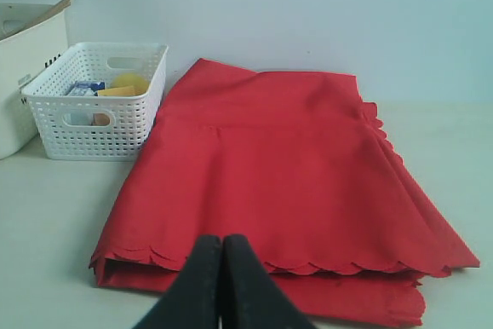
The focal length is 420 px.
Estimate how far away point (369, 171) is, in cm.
46.0
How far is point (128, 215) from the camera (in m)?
0.386
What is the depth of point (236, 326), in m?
0.076
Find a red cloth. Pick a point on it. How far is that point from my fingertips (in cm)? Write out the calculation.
Where the fingertips would meet: pixel (224, 267), depth ≈ 12.0 cm
Red cloth: pixel (280, 158), depth ≈ 49.9 cm
Forward = object depth − fingertip depth = 49.9 − 12.0 = 37.9 cm
Right of the fingertips ≈ 7.2 cm
Down from the fingertips ≈ -2.2 cm
Straight-line distance = √(forward² + right² + down²) = √(37.9² + 7.2² + (-2.2)²) = 38.6 cm
